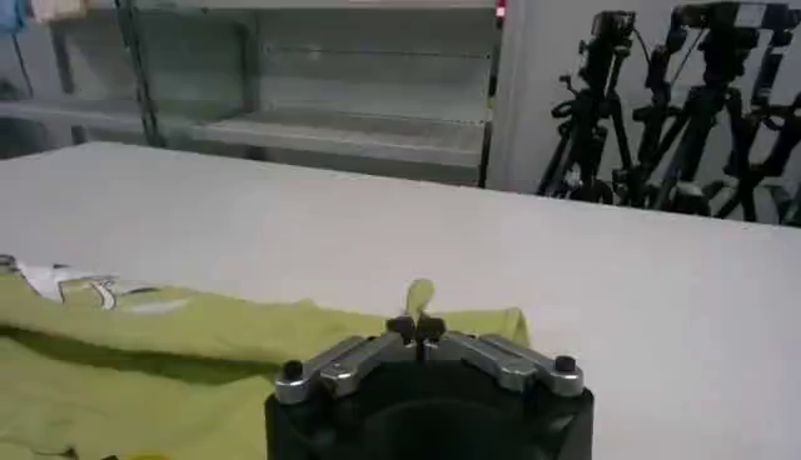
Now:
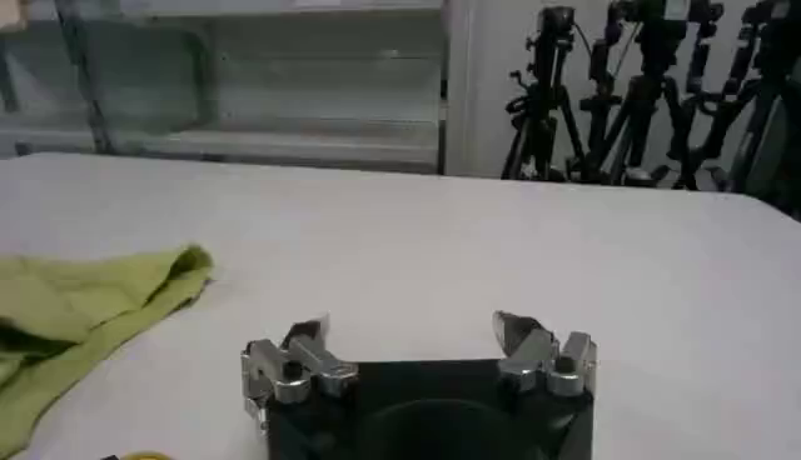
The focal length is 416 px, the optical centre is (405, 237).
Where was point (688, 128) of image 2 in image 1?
[750, 142]
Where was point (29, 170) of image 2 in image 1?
[85, 159]
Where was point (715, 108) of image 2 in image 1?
[782, 122]
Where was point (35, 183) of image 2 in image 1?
[91, 174]
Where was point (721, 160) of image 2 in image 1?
[784, 178]
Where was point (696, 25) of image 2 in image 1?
[769, 33]
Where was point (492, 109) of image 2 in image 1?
[537, 112]
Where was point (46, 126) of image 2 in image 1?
[99, 109]
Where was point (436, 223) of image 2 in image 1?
[486, 244]
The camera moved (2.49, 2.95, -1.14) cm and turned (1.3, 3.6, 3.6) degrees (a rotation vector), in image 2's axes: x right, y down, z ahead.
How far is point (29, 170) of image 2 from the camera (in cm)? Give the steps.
Match in image 1: (85, 159)
Lens distortion: small
Without the rotation = (85, 159) rotated by (-1.3, -3.6, -3.6) degrees = (38, 187)
Shift in y = 187 - 170 = 17 px
Pixels from centre = 187 - 237 = -50 px
Depth = (focal length · move down - pixels from centre · move ahead) / shift = (416 · 2.95 - (-50) · (-1.14)) / 17 = (1227.2 - 57) / 17 = 1170.2 / 17 = 68.8 cm
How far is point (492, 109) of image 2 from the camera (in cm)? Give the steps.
Match in image 1: (537, 112)
Lens distortion: small
Without the rotation = (537, 112) rotated by (-1.3, -3.6, -3.6) degrees = (500, 117)
Shift in x = 500 - 492 = 8 px, too small to triangulate
Depth by eye ≈ 142.4 cm
